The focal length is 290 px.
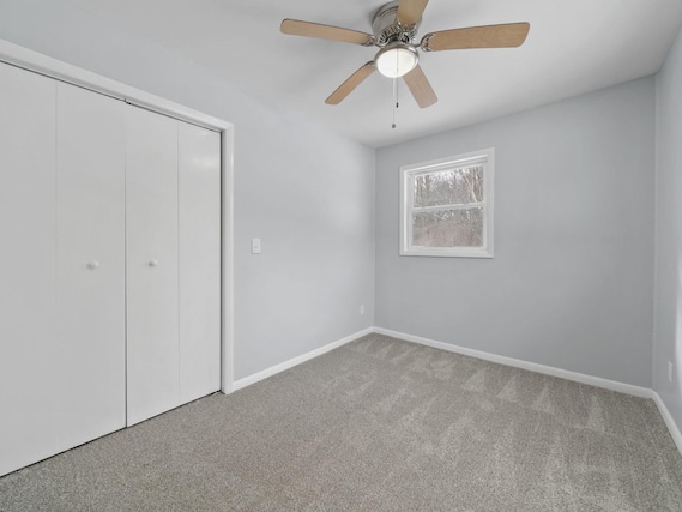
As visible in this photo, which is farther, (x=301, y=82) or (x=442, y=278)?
(x=442, y=278)

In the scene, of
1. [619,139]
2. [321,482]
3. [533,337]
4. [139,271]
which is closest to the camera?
[321,482]

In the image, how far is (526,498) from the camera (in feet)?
4.27

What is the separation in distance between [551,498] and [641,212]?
2.09 m

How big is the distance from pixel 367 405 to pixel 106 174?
2.20 m

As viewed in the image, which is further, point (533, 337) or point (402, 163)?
point (402, 163)

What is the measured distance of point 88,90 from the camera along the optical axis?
5.26 ft

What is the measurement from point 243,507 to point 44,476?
1021 mm

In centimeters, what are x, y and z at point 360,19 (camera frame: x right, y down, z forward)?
(11, -132, 162)

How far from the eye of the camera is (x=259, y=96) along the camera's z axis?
7.94 feet

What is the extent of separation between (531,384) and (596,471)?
3.16 feet

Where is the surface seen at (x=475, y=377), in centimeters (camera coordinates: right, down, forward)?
(116, 104, 250)

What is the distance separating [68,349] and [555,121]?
3.81 m

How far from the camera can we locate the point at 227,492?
1.33m

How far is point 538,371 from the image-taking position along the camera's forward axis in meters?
2.59

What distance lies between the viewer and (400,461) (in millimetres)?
1530

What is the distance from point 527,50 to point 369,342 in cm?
292

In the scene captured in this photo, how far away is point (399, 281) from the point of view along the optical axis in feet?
11.6

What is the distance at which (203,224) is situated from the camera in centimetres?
212

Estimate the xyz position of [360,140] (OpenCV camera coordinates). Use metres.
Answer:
(0.23, -1.38, 3.47)

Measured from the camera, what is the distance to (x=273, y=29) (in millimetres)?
1703

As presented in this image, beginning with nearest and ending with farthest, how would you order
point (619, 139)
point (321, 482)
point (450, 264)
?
1. point (321, 482)
2. point (619, 139)
3. point (450, 264)

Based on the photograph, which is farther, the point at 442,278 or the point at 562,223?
the point at 442,278
